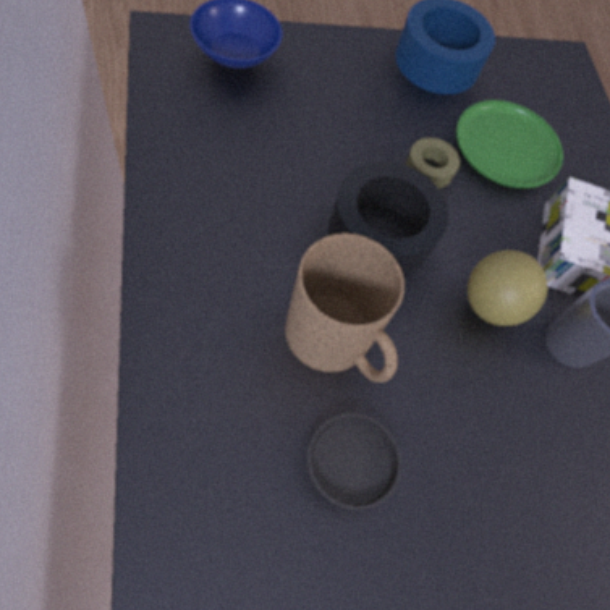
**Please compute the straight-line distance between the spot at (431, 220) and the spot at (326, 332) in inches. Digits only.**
7.4

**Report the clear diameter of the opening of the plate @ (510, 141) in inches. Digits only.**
5.0

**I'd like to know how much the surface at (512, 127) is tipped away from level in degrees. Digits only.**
0

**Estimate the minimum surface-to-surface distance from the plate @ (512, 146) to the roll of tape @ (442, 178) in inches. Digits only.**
0.7

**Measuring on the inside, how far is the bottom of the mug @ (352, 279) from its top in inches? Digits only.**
3.9

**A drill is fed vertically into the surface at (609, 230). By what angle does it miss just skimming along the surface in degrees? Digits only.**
90

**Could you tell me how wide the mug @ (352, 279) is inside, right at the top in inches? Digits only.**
3.3

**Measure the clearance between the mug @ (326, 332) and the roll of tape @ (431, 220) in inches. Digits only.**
1.3

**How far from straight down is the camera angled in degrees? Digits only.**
29

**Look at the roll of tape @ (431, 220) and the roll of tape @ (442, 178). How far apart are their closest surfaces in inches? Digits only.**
1.3

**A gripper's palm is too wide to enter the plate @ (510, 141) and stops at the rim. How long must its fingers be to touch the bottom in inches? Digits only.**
0.3

